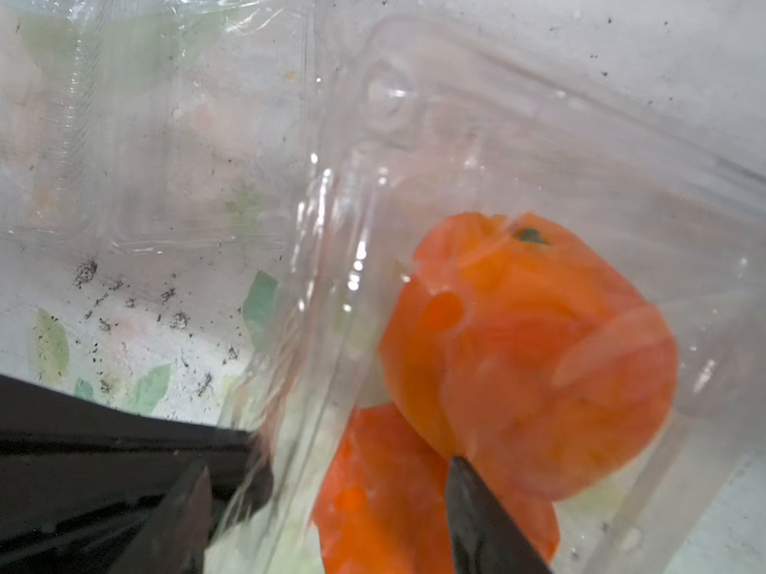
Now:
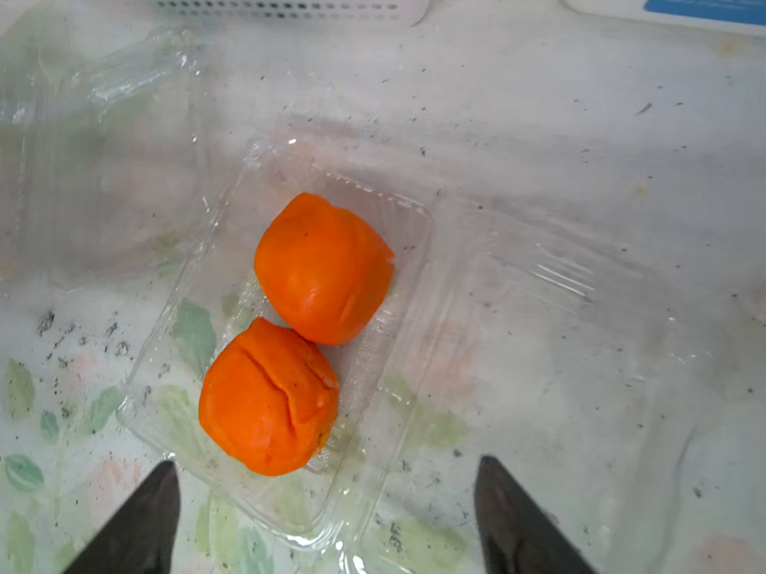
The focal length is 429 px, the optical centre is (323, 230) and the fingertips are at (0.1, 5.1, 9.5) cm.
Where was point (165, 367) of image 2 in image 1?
[232, 353]
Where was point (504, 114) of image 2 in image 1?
[720, 101]
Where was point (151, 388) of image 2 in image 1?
[212, 377]
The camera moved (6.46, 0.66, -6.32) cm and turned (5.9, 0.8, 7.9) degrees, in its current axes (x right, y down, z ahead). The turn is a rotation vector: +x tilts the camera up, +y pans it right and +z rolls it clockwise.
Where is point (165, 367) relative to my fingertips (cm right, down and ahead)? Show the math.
Same point in image 1: (232, 353)
Lens distortion: small
Without the rotation = (232, 353) rotated by (-5.9, -0.8, -7.9) degrees = (244, 415)
Parallax in x = 244 - 165 = 79 px
Pixels from centre = 244 - 323 = -79 px
Depth = (focal length * move right - pixels from centre * move ahead) / parallax = (429 * 6.46 - (-79) * (-6.32)) / 79 = (2771.34 - 499.28) / 79 = 2272.06 / 79 = 28.8 cm
Right of the camera: about -10.6 cm
Down from the camera: about 8.5 cm
From the fingertips = (right, down, depth) - fingertips = (-10.6, 8.5, 28.8) - (0.1, 5.1, 9.5) = (-10.7, 3.4, 19.3) cm
If I closed now, would that point be between the fingertips? no
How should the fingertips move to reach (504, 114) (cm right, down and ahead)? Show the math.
Same point in image 1: (720, 101)
Lens distortion: small
Without the rotation = (720, 101) rotated by (-5.9, -0.8, -7.9) degrees = (680, 99)
Parallax in x = 680 - 504 = 176 px
Pixels from centre = 680 - 323 = 357 px
Depth = (focal length * move right - pixels from centre * move ahead) / parallax = (429 * 6.46 - 357 * (-6.32)) / 176 = (2771.34 - (-2256.24)) / 176 = 5027.58 / 176 = 28.6 cm
Right of the camera: about 12.1 cm
Down from the camera: about -7.2 cm
From the fingertips = (right, down, depth) - fingertips = (12.1, -7.2, 28.6) - (0.1, 5.1, 9.5) = (12.0, -12.3, 19.1) cm
If I closed now, would that point be between the fingertips? no
